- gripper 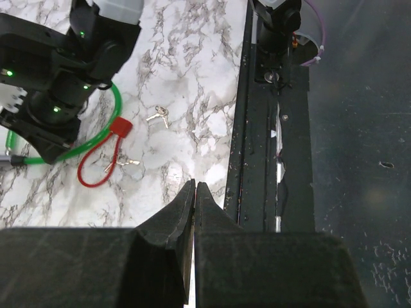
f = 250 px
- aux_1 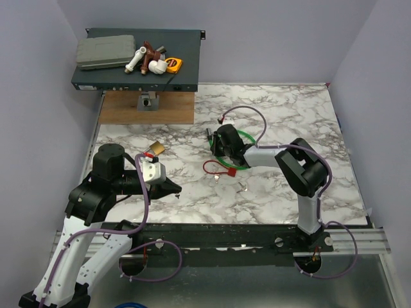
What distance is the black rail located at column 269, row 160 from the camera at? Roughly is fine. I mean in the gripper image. about 46 cm
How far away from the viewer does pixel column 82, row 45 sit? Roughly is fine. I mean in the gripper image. about 29 cm
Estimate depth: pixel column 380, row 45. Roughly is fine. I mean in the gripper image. about 56 cm
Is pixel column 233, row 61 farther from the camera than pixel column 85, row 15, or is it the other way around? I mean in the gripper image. pixel column 233, row 61
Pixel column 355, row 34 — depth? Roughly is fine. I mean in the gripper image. about 58 cm
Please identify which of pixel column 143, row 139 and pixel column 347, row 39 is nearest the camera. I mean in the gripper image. pixel column 143, row 139
